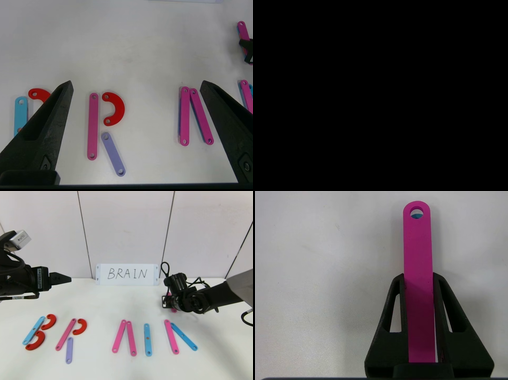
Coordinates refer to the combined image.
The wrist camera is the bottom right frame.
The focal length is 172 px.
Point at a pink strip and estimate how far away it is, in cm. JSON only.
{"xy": [418, 270], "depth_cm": 11.6}
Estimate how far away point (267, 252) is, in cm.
12.2
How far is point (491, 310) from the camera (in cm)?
13.1
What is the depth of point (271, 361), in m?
0.11
